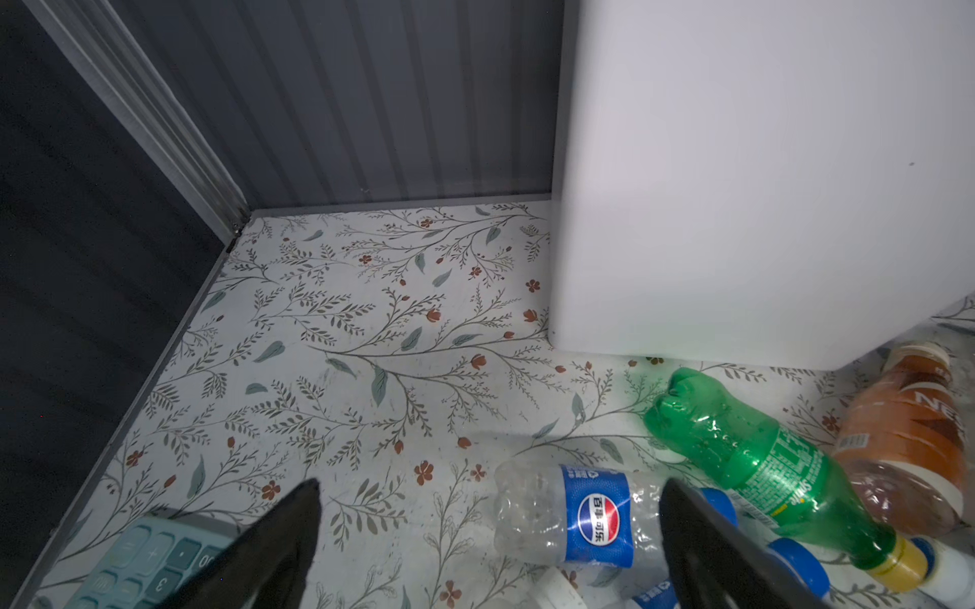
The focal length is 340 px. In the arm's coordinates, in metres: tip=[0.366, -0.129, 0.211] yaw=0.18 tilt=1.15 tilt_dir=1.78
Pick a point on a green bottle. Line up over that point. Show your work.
Green bottle: pixel (793, 485)
Going straight down, the gripper lands at: (501, 565)
Offset right in the image ≈ 0.185 m
Offset up in the image ≈ 0.031 m
Image right, in the arm's axes = (cos(yaw), sin(yaw)) = (cos(0.18), sin(0.18)) = (0.984, 0.179)
Image up, in the arm's axes = (-sin(yaw), cos(yaw)) = (-0.179, 0.984)
Move = offset right × image right + offset up × image up = 0.185 × (0.984, 0.179) + 0.031 × (-0.179, 0.984) = (0.176, 0.064) m
Goal = tip + move = (0.366, -0.129) + (0.176, 0.064) = (0.542, -0.065) m
Length of the move = √(0.176² + 0.064²) = 0.187 m
Lined up already (within 0.02 m)? 0.187 ≥ 0.02, so no
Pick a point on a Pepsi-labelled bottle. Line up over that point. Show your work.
Pepsi-labelled bottle: pixel (570, 514)
Going straight down, the gripper lands at: (501, 565)
Offset right in the image ≈ 0.045 m
Offset up in the image ≈ 0.020 m
Image right, in the arm's axes = (cos(yaw), sin(yaw)) = (cos(0.18), sin(0.18)) = (0.984, 0.179)
Image up, in the arm's axes = (-sin(yaw), cos(yaw)) = (-0.179, 0.984)
Move = offset right × image right + offset up × image up = 0.045 × (0.984, 0.179) + 0.020 × (-0.179, 0.984) = (0.041, 0.028) m
Goal = tip + move = (0.366, -0.129) + (0.041, 0.028) = (0.407, -0.101) m
Length of the move = √(0.041² + 0.028²) = 0.050 m
Lined up already (within 0.02 m)? 0.050 ≥ 0.02, so no
